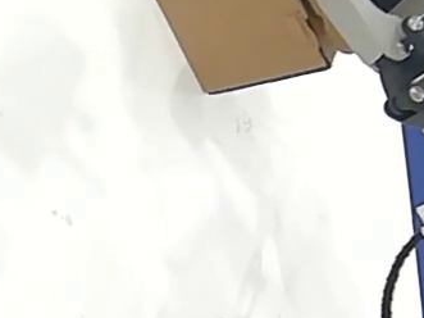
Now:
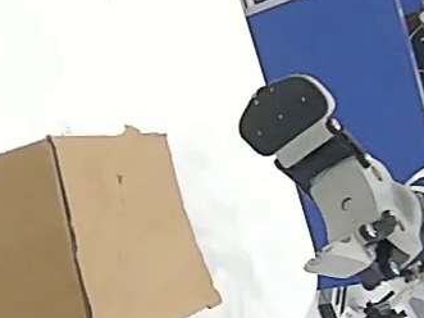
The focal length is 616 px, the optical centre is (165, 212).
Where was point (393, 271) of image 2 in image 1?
out of view
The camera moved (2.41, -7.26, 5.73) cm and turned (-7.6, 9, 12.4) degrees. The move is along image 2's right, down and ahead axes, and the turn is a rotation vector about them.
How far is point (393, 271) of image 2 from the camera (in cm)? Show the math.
In image 1: out of view, so can't triangulate
Depth ~ 38.8 cm
